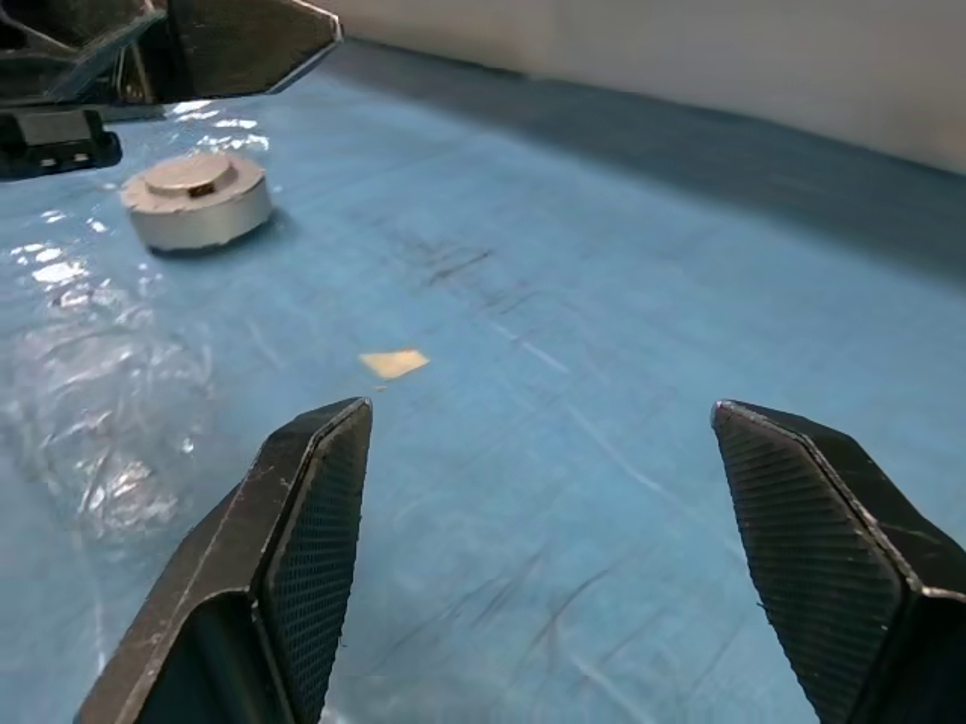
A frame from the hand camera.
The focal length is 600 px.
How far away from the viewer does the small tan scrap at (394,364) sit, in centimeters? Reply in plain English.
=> The distance from the camera to the small tan scrap at (394,364) is 30.4 centimeters.
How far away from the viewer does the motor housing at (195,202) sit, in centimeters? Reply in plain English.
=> The distance from the camera to the motor housing at (195,202) is 38.8 centimeters.
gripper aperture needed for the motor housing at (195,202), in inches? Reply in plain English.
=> Side to side, the width of the motor housing at (195,202) is about 3.5 inches.
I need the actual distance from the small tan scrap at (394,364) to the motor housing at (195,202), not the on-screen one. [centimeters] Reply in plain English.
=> The distance of the small tan scrap at (394,364) from the motor housing at (195,202) is about 19.6 centimeters.
